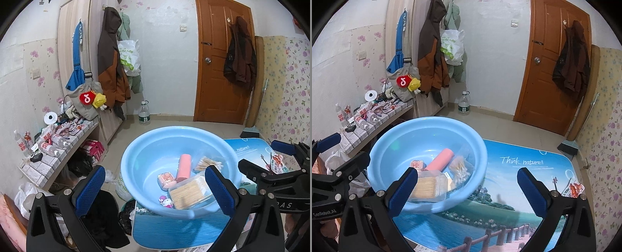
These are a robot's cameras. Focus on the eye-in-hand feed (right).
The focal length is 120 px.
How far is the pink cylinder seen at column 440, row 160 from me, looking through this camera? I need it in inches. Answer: 11.4
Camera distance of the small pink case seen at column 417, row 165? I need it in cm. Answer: 27.5
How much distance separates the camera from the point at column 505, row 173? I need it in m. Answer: 0.301
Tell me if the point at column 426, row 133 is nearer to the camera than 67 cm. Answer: Yes.
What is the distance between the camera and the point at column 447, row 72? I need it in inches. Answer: 40.5
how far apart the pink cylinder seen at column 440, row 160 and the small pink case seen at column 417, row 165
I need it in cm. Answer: 6.2
